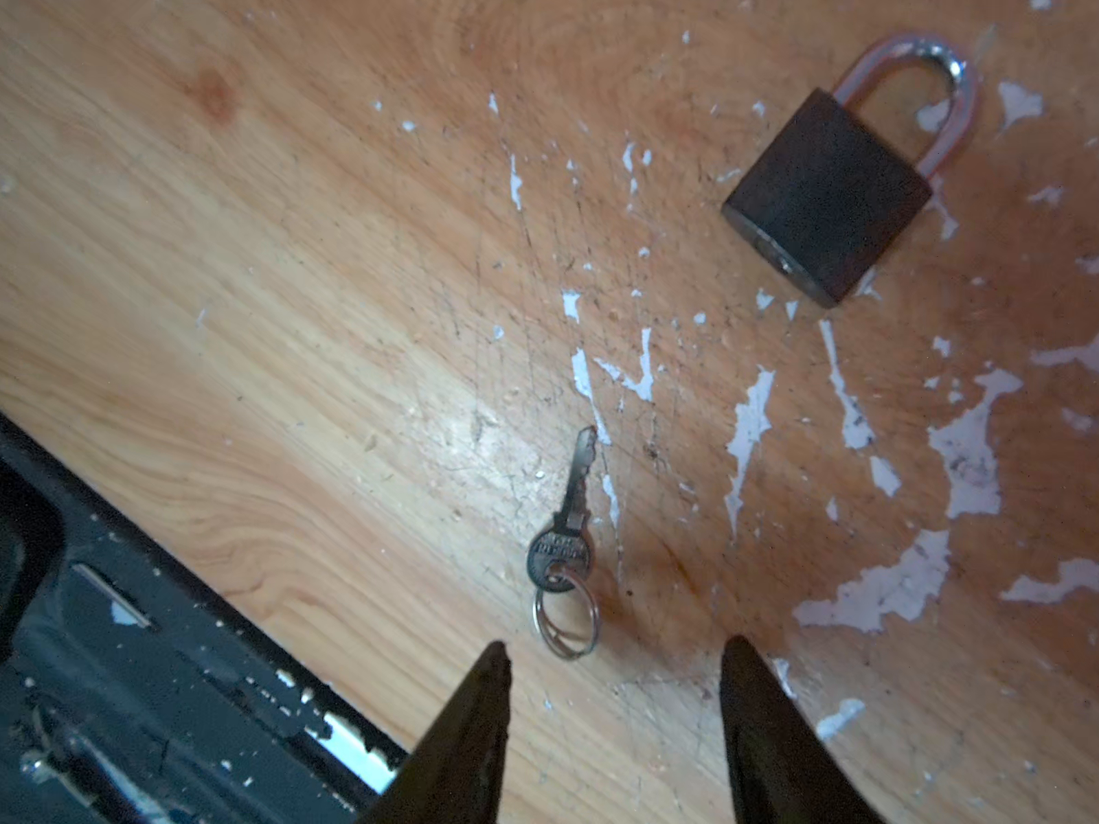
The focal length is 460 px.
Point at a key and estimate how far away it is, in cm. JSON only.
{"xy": [559, 544], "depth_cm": 11.7}
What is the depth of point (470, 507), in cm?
12.4
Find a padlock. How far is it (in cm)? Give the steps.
Pixel: (829, 196)
Edge pixels: (800, 106), (922, 206)
Apparent size = √((922 − 800)² + (206 − 106)²) = 158 px
True size ≈ 3.1 cm
Depth = focal length × true size / apparent size = 460 × 3.1 / 158 = 9.0 cm
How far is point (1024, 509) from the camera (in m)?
0.104
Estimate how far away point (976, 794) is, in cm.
11.0
